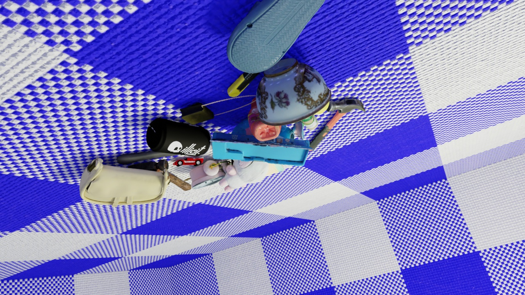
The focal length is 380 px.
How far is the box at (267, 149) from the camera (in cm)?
93.0
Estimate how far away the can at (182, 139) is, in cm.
92.2
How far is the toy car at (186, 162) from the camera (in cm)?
115.3
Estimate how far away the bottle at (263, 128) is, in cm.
86.5
